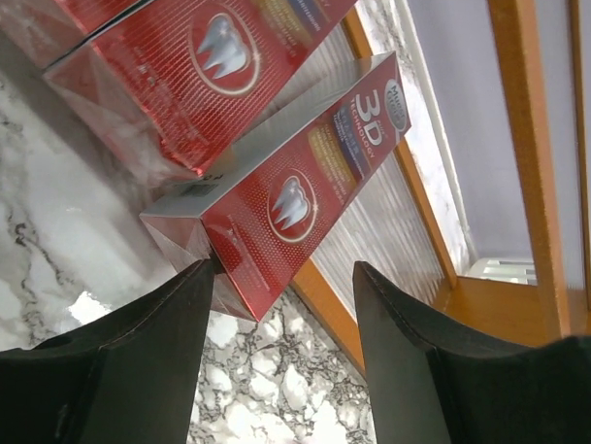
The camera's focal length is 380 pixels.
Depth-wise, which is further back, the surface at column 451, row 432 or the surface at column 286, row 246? the surface at column 286, row 246
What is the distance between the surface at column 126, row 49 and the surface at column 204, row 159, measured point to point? 1.7 in
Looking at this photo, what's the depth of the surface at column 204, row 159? 5.5 in
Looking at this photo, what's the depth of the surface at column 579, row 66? 9.0 in
